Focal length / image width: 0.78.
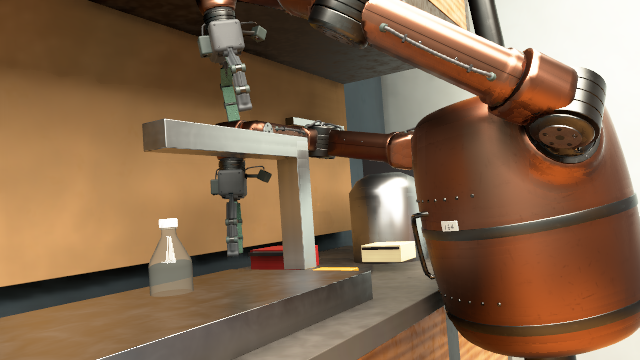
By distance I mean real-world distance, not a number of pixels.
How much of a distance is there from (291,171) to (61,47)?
0.65 metres

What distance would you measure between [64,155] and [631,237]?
1214mm

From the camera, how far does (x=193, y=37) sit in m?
1.61

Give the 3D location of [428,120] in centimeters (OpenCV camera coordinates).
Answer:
(21.2, -11.6, 98.0)

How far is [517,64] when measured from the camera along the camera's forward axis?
732 millimetres

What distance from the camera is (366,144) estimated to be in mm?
1344

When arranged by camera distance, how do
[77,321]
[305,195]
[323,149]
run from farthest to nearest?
[323,149], [305,195], [77,321]

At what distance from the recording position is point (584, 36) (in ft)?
7.88

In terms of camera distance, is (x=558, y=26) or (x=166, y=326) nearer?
(x=166, y=326)

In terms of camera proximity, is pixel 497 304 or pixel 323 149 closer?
pixel 497 304

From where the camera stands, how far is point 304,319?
845 mm

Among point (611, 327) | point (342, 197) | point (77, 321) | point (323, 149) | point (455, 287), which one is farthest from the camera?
point (342, 197)

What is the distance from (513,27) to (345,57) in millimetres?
1112

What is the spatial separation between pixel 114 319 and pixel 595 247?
76.6 centimetres

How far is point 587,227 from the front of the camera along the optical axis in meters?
0.83

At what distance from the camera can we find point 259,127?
116.3cm

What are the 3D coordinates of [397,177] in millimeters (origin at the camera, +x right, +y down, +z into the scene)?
(259, -8, 1682)

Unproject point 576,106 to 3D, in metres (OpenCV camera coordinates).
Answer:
(0.373, -0.107, 0.731)

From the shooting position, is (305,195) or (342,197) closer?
(305,195)

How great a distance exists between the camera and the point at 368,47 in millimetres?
1878

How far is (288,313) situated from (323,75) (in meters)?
1.58

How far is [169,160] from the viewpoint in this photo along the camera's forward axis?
4.875 ft

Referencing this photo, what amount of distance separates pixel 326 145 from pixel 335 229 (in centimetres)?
85.0
